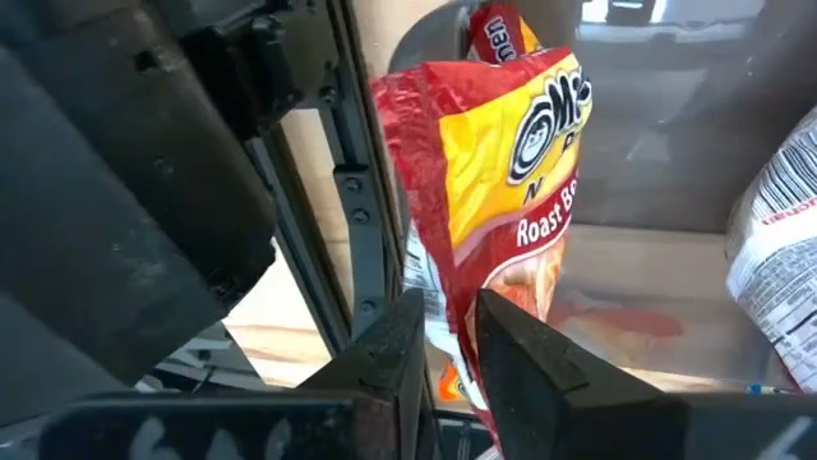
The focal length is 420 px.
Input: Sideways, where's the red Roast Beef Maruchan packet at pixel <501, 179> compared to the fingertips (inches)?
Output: My estimate is 0.4 in right.
